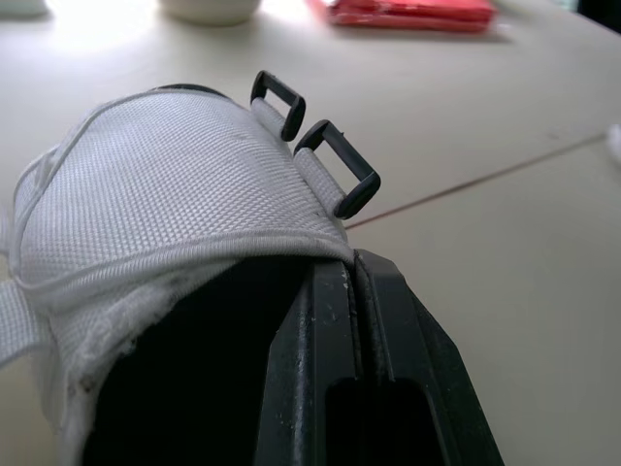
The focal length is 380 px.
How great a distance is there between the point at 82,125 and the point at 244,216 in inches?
2.74

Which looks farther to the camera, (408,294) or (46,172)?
(46,172)

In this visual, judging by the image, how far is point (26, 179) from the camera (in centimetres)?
12.9

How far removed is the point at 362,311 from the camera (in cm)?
6.6

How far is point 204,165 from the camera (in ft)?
0.31

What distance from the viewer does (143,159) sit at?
0.316ft

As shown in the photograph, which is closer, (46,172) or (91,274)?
(91,274)

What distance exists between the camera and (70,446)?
7.1 cm

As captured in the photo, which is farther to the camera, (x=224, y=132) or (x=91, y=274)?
(x=224, y=132)

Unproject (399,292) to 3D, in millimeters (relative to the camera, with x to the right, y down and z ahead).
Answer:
(15, 11, 68)

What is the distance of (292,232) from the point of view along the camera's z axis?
84 mm

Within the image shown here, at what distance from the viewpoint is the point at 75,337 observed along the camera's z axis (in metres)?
0.07

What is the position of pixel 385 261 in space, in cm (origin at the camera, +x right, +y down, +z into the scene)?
(1.4, 0.6, 7.5)

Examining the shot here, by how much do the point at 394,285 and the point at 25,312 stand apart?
91 mm

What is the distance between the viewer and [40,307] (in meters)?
0.08

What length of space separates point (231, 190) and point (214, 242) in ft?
0.06

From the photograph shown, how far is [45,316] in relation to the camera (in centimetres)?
9.0

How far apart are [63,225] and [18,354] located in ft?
0.11

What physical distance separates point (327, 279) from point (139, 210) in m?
0.04

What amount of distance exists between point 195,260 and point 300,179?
0.04 meters

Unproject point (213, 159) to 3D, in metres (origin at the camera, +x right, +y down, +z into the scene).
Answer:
(-0.025, -0.018, 0.096)
